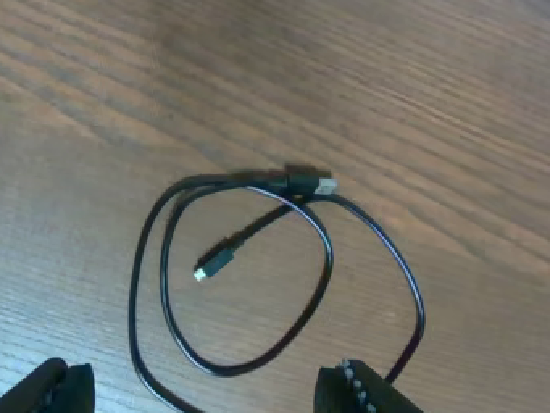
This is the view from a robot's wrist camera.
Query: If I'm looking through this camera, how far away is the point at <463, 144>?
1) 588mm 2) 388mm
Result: 2
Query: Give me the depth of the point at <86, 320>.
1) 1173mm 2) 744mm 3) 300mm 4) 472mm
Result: 3
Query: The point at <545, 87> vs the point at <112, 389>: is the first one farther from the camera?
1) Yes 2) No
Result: 1
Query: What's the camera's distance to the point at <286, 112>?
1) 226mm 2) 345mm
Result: 2
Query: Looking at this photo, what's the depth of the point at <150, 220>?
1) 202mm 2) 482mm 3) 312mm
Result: 3
